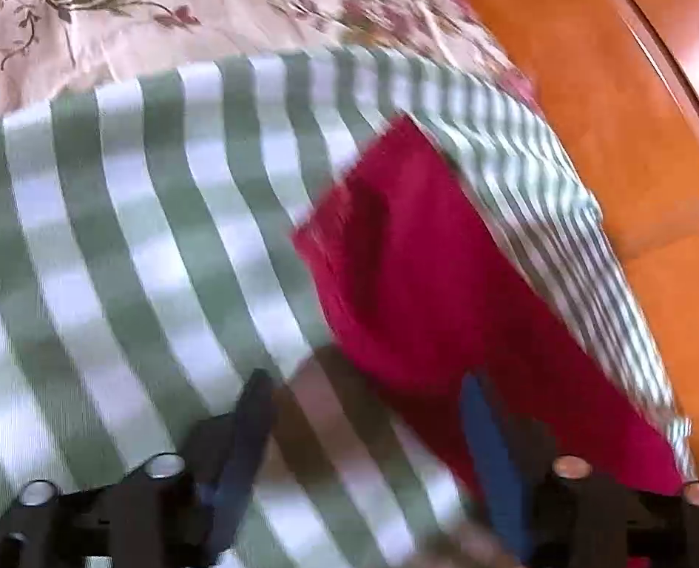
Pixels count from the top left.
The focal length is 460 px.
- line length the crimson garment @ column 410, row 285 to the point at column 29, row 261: 12cm
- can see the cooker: no
